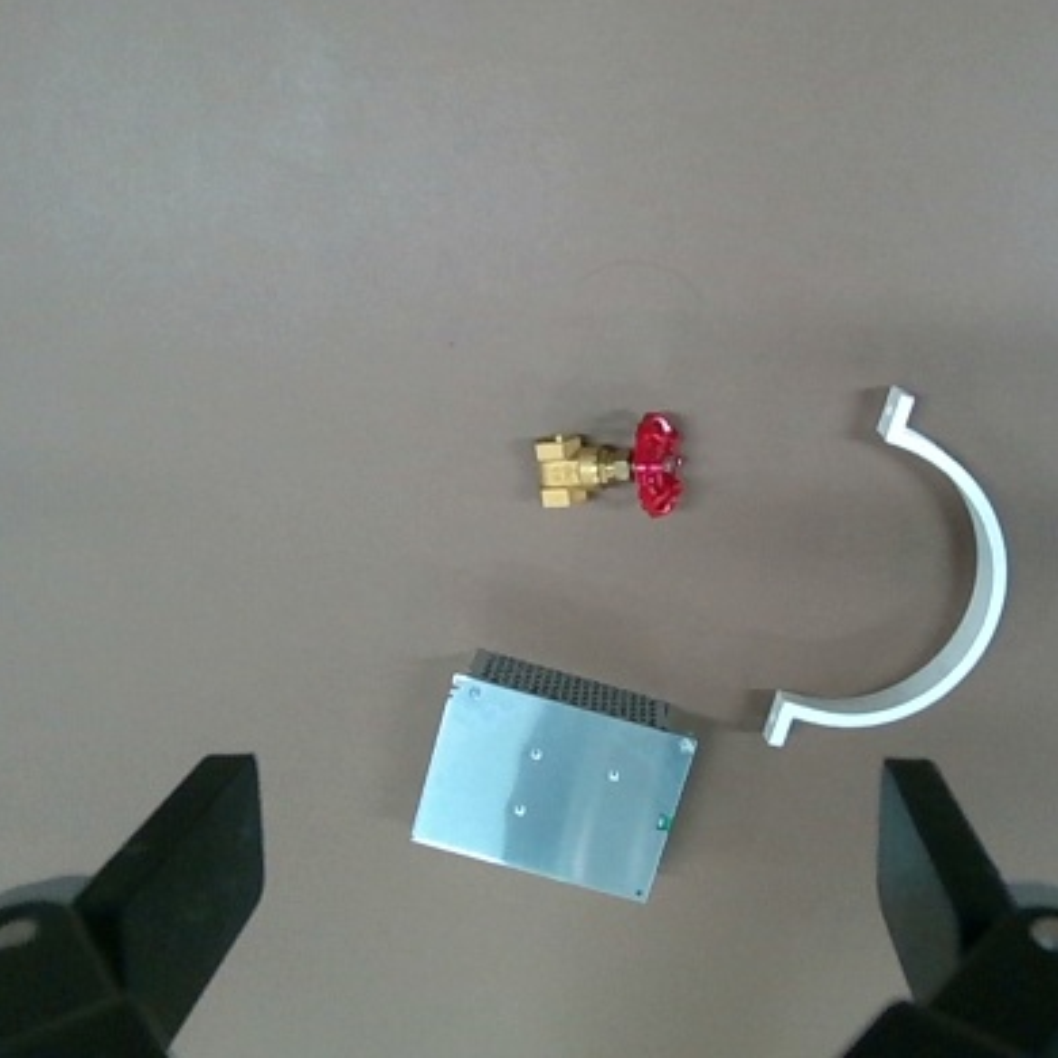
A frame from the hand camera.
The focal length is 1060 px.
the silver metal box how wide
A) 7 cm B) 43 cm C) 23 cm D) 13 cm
D
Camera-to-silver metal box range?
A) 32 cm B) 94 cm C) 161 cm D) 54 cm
D
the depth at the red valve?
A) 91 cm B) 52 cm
B
